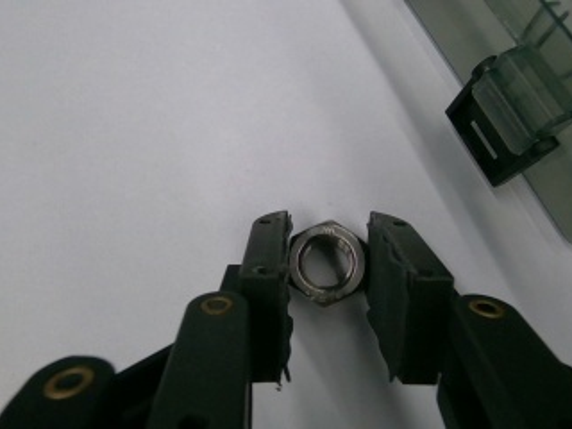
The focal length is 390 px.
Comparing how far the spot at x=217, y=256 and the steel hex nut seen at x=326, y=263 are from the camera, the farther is the spot at x=217, y=256.
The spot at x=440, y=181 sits 0.114m from the camera.
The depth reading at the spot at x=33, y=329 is 0.116m.
